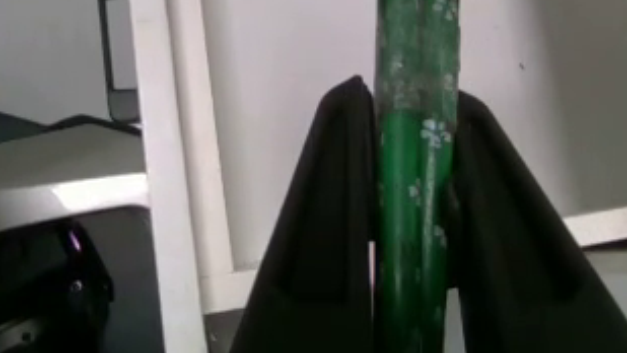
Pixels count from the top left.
By my estimate, the point at (254, 207) is 47.8 cm from the camera.
In this image, the depth of the point at (224, 118) is roughly 48.0 cm.
The segment joining the point at (205, 214) and the point at (224, 118) has a length of 15.9 cm.
